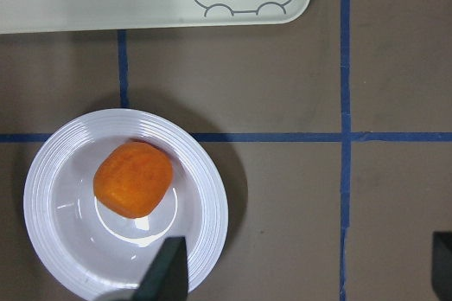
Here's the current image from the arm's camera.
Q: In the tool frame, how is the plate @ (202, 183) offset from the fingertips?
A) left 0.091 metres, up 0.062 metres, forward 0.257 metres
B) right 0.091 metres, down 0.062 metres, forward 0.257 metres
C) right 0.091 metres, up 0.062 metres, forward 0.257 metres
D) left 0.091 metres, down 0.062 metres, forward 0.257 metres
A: D) left 0.091 metres, down 0.062 metres, forward 0.257 metres
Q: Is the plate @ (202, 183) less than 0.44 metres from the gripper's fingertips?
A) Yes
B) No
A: A) Yes
